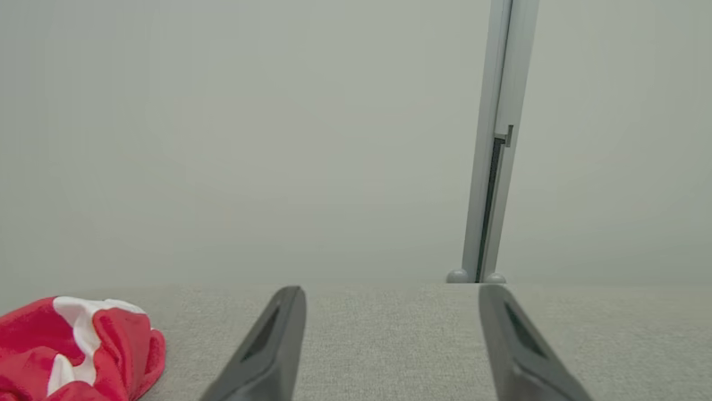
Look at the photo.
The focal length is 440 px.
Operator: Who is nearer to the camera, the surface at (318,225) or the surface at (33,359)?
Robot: The surface at (33,359)
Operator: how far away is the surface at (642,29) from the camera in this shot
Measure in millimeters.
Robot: 660 millimeters
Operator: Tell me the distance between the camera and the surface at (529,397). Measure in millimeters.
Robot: 70 millimeters
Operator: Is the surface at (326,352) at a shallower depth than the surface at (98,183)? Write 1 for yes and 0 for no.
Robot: 1
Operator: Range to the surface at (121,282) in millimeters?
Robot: 835 millimeters
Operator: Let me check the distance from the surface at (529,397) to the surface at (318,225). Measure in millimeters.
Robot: 727 millimeters
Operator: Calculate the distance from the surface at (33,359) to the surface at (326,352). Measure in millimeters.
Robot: 185 millimeters
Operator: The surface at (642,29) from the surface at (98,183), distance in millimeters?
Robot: 902 millimeters
